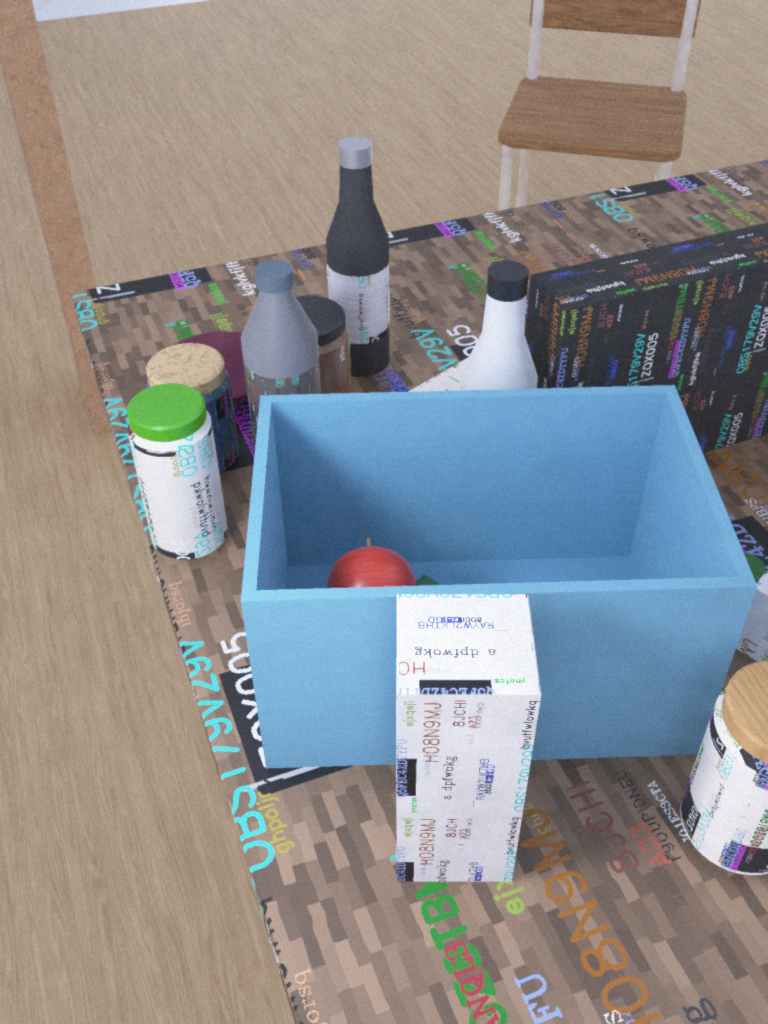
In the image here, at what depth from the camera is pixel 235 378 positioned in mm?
1039

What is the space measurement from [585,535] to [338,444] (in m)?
0.221

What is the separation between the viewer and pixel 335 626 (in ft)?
1.996

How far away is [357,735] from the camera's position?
683 millimetres

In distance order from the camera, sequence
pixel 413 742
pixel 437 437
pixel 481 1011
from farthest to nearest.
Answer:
pixel 437 437 → pixel 481 1011 → pixel 413 742

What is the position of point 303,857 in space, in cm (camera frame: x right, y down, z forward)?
(-5.2, 22.1, 65.7)

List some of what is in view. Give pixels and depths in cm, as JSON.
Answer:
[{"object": "jar", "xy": [177, 470], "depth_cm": 78.3}, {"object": "box", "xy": [463, 733], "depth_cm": 53.7}]

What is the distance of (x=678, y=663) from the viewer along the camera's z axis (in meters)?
0.643

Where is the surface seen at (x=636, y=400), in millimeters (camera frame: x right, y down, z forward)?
(183, -81, 742)

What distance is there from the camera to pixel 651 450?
2.539 feet

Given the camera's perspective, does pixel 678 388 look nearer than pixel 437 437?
No

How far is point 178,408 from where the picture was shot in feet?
2.542

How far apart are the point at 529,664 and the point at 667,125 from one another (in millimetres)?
2325

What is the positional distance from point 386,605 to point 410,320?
59.1 cm

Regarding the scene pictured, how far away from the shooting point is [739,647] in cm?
77.7

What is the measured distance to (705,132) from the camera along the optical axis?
3615mm

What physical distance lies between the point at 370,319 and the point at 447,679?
557 mm

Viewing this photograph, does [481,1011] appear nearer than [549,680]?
Yes
